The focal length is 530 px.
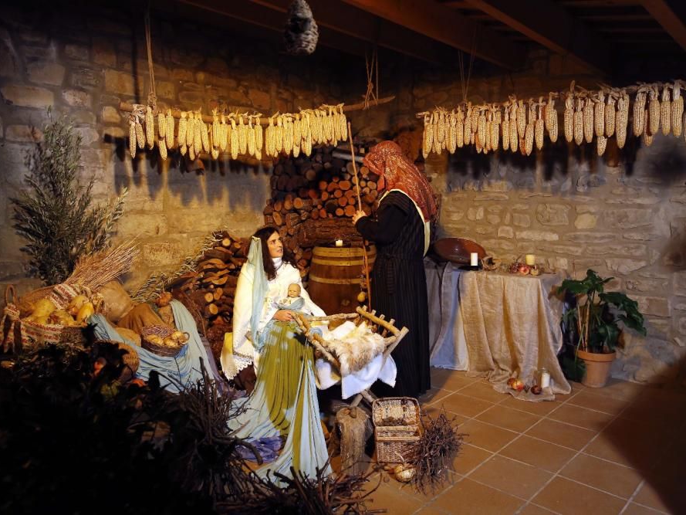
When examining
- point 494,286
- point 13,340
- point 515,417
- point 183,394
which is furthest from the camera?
point 494,286

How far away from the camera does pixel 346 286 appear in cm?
474

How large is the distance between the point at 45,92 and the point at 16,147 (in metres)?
0.49

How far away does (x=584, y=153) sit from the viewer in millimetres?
4784

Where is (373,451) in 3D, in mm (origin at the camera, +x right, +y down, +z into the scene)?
(192, 1239, 3423)

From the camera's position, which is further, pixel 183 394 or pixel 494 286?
pixel 494 286

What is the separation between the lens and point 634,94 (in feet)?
14.0

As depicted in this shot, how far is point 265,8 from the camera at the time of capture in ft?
14.5

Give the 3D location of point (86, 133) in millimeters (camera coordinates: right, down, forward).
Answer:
(-2031, -982, 4178)

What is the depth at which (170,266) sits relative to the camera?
4.83 metres

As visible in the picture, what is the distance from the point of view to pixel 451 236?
5.70 meters

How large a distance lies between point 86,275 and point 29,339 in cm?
78

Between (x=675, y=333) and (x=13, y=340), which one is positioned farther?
(x=675, y=333)

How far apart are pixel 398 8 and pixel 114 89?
2415 millimetres

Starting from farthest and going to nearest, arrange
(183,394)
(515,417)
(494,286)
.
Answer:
(494,286) → (515,417) → (183,394)

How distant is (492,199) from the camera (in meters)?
5.38

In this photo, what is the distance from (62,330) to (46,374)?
156 centimetres

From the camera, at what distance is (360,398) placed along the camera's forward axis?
3378 millimetres

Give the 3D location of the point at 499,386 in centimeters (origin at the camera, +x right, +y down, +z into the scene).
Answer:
(133, 109, 456)

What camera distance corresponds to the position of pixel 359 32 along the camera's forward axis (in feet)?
14.4

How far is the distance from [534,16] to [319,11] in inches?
59.3

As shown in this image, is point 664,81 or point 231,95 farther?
point 231,95

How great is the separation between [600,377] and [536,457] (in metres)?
1.55
